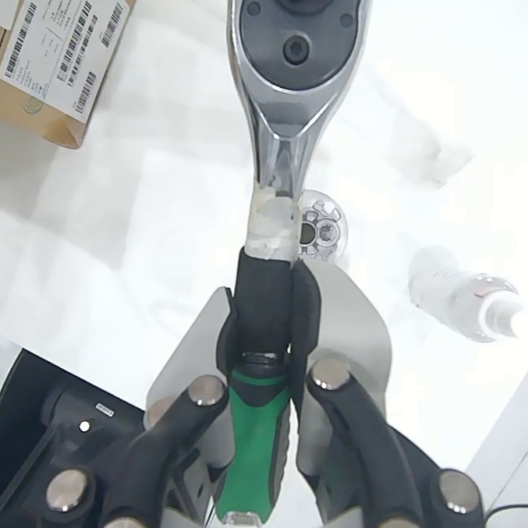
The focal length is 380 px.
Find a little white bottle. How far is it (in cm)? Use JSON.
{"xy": [480, 306], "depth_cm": 19.7}
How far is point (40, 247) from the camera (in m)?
0.344
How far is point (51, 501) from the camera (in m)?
0.068
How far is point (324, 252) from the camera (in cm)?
25.7
